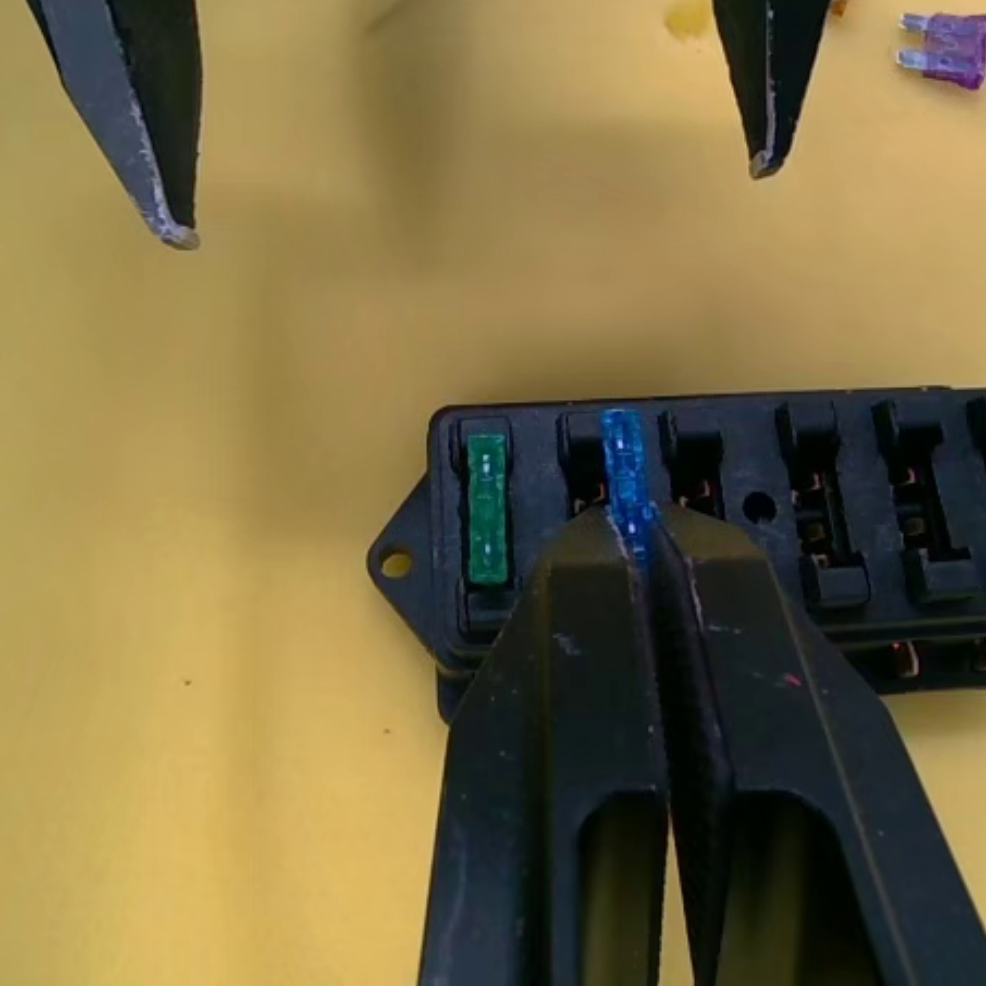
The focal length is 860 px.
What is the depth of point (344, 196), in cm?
15.6
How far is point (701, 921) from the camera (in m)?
0.065
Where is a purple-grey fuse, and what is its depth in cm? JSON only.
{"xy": [952, 55], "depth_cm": 18.2}
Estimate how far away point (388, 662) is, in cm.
12.9
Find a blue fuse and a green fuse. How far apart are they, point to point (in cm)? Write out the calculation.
Blue fuse: at (623, 436), depth ≈ 10.7 cm
Green fuse: at (486, 453), depth ≈ 12.2 cm
Gap in the image plane ≈ 1.8 cm
Depth gap = 12.2 - 10.7 = 1.5 cm
Total distance = √(gap in the image plane² + depth gap²) = √(1.8² + 1.5²) = 2.3 cm
